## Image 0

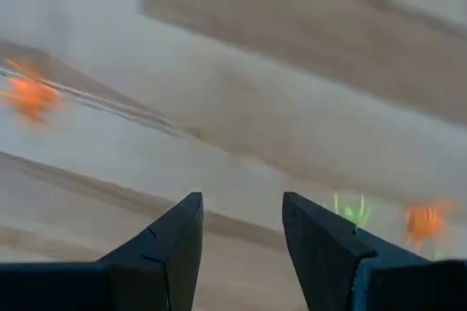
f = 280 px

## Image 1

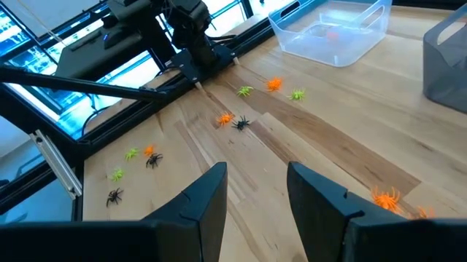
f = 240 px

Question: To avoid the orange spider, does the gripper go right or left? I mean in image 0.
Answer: right

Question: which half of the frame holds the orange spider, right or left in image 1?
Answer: right

